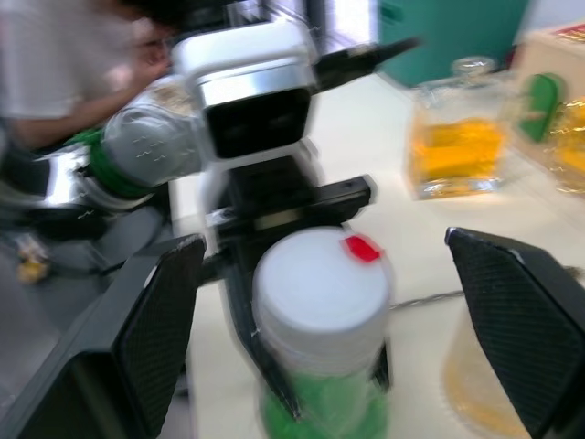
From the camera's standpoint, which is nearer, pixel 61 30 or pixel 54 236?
pixel 54 236

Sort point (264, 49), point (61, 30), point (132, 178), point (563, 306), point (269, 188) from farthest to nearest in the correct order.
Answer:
point (61, 30) → point (132, 178) → point (269, 188) → point (264, 49) → point (563, 306)

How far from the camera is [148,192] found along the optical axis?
0.285 metres

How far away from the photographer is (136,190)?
0.275 meters

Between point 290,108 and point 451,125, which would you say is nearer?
point 290,108

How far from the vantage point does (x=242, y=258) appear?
151 millimetres

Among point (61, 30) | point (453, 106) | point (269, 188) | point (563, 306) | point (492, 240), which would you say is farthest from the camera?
point (61, 30)

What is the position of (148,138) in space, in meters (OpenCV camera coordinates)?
(-0.096, -0.053, 0.239)

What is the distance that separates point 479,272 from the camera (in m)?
0.086

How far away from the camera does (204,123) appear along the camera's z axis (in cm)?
12.5

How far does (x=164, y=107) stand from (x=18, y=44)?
800 mm

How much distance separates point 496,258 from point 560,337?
2.1cm

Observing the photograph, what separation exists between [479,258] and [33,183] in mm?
312

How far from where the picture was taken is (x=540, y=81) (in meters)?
0.396

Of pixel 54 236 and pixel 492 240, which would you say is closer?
pixel 492 240

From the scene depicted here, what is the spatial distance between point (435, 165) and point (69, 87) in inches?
34.12

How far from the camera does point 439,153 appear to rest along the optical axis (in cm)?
37.5

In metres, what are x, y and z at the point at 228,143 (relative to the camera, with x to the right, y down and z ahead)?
(-0.025, -0.029, 0.142)

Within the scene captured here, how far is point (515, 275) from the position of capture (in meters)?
0.072

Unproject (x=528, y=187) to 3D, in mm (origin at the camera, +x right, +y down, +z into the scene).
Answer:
(272, -34, 406)

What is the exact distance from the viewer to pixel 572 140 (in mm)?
368

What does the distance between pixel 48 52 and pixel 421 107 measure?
0.857 meters

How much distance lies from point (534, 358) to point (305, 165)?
12.2 cm
